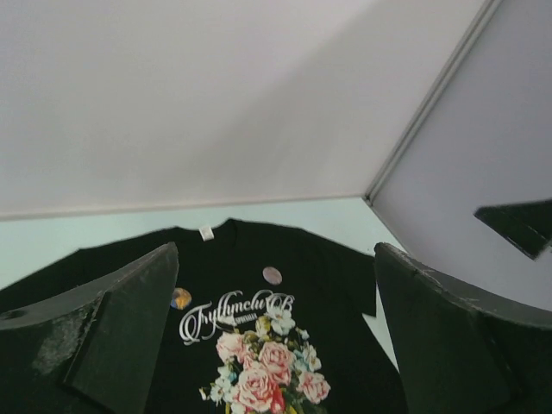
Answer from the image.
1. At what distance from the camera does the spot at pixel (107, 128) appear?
About 608 mm.
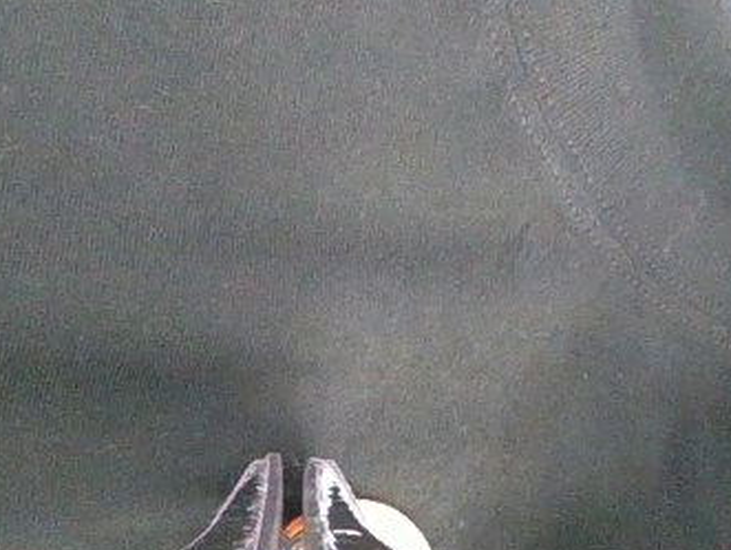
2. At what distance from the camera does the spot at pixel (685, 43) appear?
About 162 mm.
